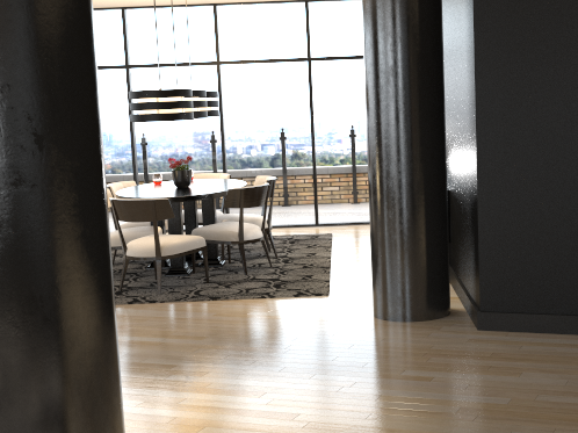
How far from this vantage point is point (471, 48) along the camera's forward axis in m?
6.57

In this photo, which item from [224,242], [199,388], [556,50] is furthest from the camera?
[224,242]

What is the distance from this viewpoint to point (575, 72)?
20.4 ft

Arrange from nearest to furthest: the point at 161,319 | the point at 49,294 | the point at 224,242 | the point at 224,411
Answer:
the point at 49,294
the point at 224,411
the point at 161,319
the point at 224,242

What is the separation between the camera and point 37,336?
3.61 m

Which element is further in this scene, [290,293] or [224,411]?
[290,293]

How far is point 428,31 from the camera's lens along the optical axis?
6835 millimetres

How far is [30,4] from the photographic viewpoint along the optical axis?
3527 mm

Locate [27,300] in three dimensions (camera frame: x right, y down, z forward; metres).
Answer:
(-0.89, 0.29, 3.58)

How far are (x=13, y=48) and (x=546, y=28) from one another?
3.76 m

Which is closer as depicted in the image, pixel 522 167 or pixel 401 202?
pixel 522 167

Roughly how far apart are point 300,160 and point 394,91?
5.80m

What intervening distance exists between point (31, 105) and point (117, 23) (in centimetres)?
933

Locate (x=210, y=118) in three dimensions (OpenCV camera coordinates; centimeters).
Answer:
(-95, -118, 1264)

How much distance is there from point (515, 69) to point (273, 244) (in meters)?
4.25

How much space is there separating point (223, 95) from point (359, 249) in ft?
10.2

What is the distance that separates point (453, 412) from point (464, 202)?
2623 mm

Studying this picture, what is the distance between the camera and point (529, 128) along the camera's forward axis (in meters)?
6.37

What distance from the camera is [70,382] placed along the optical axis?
145 inches

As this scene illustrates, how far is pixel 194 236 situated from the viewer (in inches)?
347

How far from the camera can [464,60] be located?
6977 mm

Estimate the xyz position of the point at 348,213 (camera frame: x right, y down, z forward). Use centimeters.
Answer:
(74, -4, 1266)

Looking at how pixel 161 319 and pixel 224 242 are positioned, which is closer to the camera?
pixel 161 319
